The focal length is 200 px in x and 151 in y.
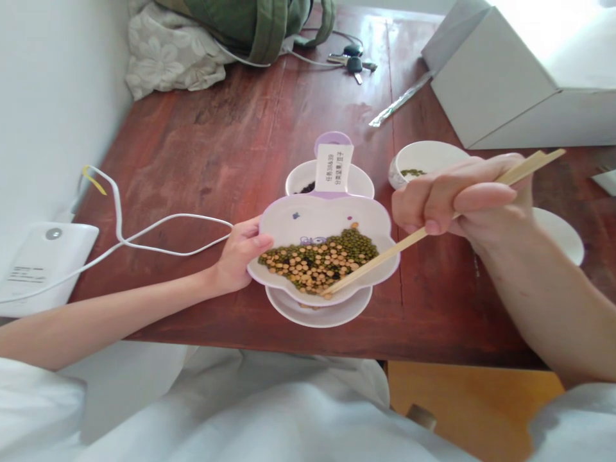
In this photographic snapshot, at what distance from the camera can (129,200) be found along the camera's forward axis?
274 millimetres

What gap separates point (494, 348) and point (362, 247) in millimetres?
273

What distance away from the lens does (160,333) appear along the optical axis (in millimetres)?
237

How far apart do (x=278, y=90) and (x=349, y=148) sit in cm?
35.6

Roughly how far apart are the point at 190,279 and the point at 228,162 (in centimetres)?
24.5

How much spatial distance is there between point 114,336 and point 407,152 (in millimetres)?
476

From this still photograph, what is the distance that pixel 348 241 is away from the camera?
22.8cm

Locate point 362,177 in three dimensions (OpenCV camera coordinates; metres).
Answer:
(0.073, -0.098, 0.289)

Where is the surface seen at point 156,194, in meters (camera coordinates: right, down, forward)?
(-0.231, -0.074, 0.283)

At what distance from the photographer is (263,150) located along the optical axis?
13.32 inches

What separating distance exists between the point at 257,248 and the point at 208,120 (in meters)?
0.356

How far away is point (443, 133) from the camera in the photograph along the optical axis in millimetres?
411

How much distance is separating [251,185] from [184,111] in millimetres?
231

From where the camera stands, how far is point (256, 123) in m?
0.353

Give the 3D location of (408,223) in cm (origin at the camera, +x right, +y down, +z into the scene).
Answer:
(7.7, -0.7, 16.9)

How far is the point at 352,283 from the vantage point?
0.211 m

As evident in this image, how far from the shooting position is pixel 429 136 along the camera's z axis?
0.406m

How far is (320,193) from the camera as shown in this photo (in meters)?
0.177
